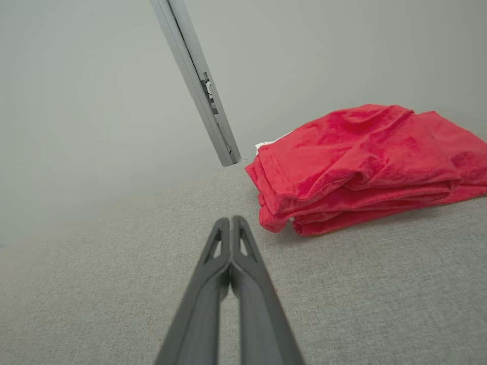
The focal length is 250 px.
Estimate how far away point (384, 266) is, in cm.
19.4
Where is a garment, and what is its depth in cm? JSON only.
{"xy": [374, 162], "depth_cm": 22.2}
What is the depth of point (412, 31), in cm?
59.3
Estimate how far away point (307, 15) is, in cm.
59.7
